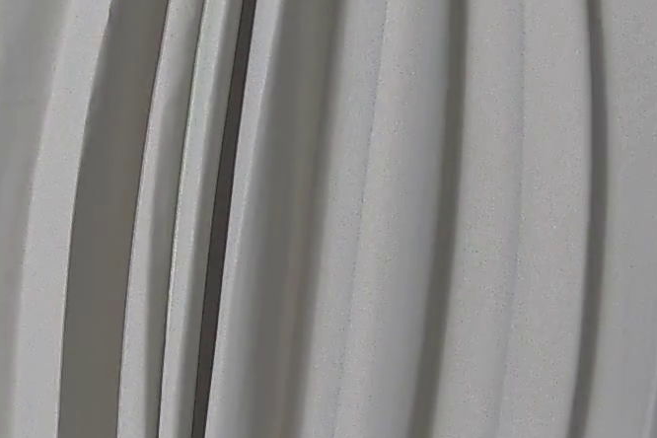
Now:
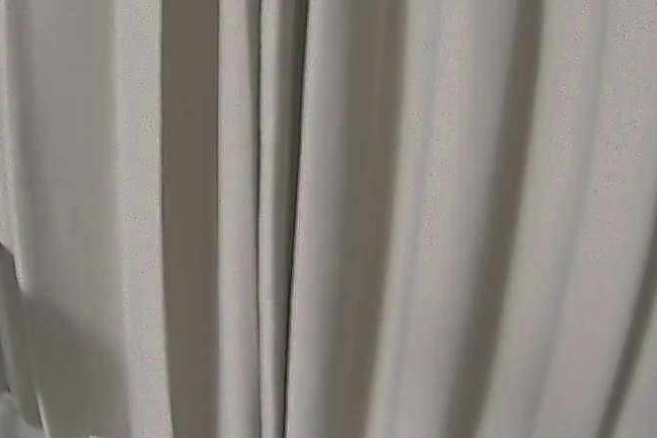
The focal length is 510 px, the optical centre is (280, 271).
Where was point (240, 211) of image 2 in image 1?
out of view
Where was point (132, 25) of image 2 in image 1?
[31, 398]
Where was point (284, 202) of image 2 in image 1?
out of view
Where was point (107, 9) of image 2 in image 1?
[7, 363]
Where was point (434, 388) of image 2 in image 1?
out of view
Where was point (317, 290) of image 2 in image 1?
out of view
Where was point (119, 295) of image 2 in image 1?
out of view
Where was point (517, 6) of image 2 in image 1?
[414, 408]
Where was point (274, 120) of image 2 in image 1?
out of view
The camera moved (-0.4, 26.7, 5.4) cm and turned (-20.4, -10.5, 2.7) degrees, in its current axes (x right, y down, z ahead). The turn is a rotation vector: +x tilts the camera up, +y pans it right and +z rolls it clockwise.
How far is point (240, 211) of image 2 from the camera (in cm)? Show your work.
In image 1: out of view, so can't triangulate
Depth: about 63.8 cm
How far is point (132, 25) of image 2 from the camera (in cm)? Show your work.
In image 1: (31, 398)
Lens distortion: too large to triangulate
Depth: about 61.5 cm
